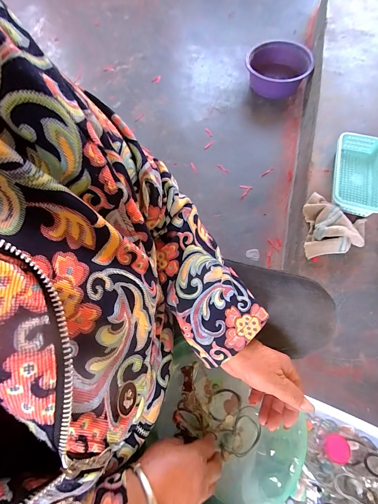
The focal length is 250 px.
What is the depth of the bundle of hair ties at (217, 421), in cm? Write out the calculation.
Opposite edges: (180, 369), (260, 437)
Real span ≈ 17.3 cm
Span in pixels = √((260 − 180)² + (437 − 369)²) = 105 px
Distance from the camera = focal length × real span / span in pixels = 250 × 17.3 / 105 = 41.2 cm
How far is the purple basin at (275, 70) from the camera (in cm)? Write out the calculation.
Opposite edges: (245, 65), (314, 65)
Real span ≈ 30.0 cm
Span in pixels = 314 − 245 = 69 px
Distance from the camera = focal length × real span / span in pixels = 250 × 30.0 / 69 = 108.7 cm
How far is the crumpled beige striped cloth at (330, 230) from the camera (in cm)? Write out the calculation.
Opposite edges: (315, 192), (314, 258)
Real span ≈ 17.2 cm
Span in pixels = √((315 − 314)² + (258 − 192)²) = 66 px
Distance from the camera = focal length × real span / span in pixels = 250 × 17.2 / 66 = 65.2 cm
